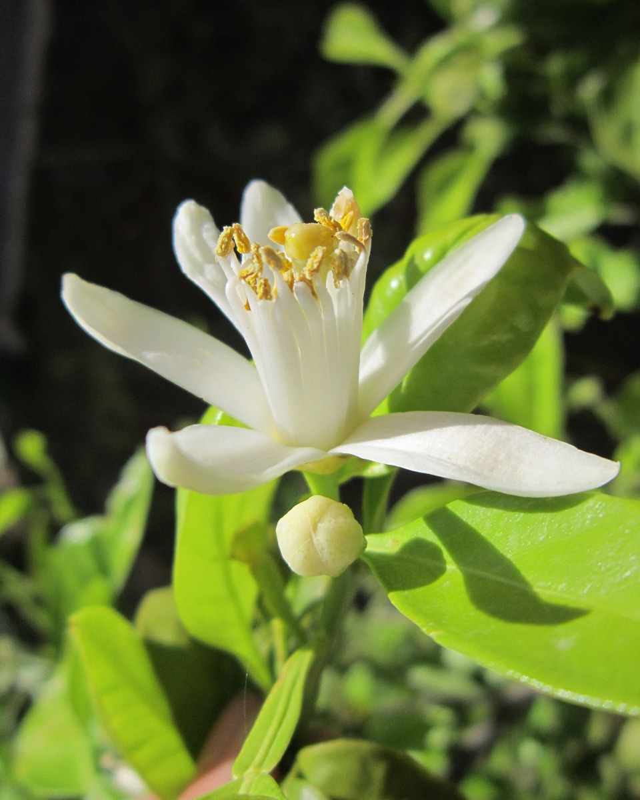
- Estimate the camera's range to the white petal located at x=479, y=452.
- 6.4 cm
